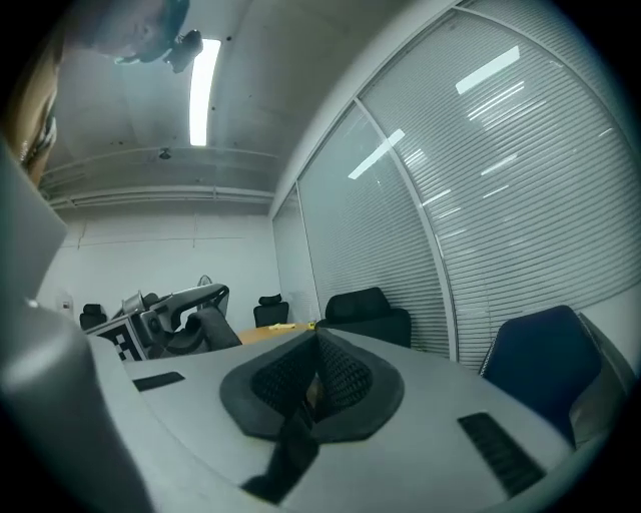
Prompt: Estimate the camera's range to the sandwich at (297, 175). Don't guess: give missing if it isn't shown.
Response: missing

